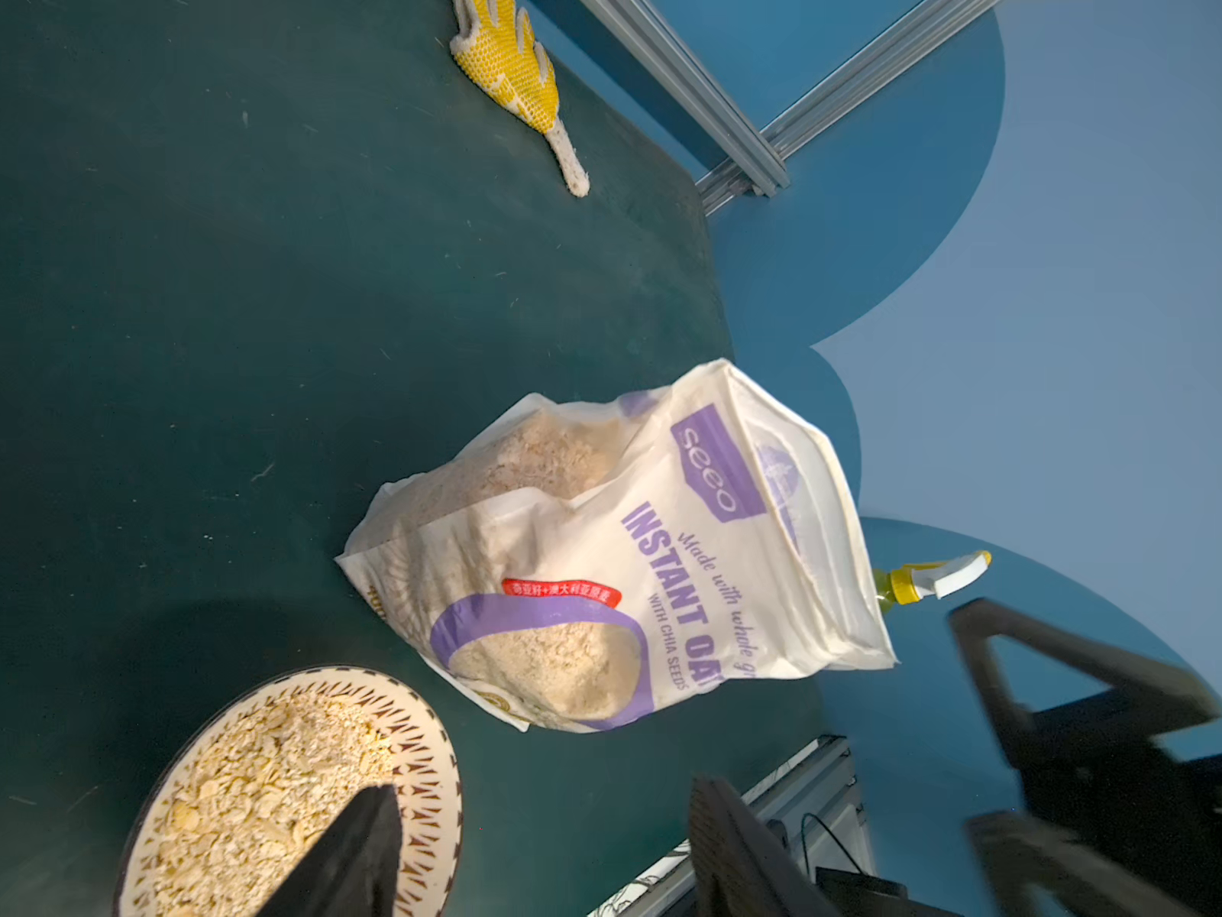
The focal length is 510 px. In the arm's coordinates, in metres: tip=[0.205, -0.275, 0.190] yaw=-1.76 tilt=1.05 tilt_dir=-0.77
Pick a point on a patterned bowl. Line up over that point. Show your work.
Patterned bowl: at (426, 772)
Spot straight below the gripper: (298, 737)
Gap right in the picture ≈ 0.054 m
Gap up in the picture ≈ -0.016 m
Picture right, in the arm's axes = (cos(yaw), sin(yaw)) = (cos(-1.76), sin(-1.76)) = (-0.188, -0.982)
Picture up, in the arm's axes = (-sin(yaw), cos(yaw)) = (0.982, -0.188)
Move = gap right × picture right + gap up × picture up = 0.054 × (-0.188, -0.982) + (-0.016) × (0.982, -0.188) = (-0.026, -0.050) m
Goal = tip + move = (0.205, -0.275) + (-0.026, -0.050) = (0.179, -0.325) m
Distance to move = √((-0.026)² + (-0.050)²) = 0.056 m
Lined up before the move (within 0.02 m)? 0.056 ≥ 0.02, so no
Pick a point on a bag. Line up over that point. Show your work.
Bag: at (625, 558)
Spot straight below the gripper: (298, 737)
Gap right in the picture ≈ 0.062 m
Gap up in the picture ≈ 0.053 m
Picture right, in the arm's axes = (cos(yaw), sin(yaw)) = (cos(-1.76), sin(-1.76)) = (-0.188, -0.982)
Picture up, in the arm's axes = (-sin(yaw), cos(yaw)) = (0.982, -0.188)
Move = gap right × picture right + gap up × picture up = 0.062 × (-0.188, -0.982) + 0.053 × (0.982, -0.188) = (0.040, -0.071) m
Goal = tip + move = (0.205, -0.275) + (0.040, -0.071) = (0.245, -0.346) m
Distance to move = √(0.040² + (-0.071)²) = 0.081 m
Lined up before the move (within 0.02 m)? 0.081 ≥ 0.02, so no
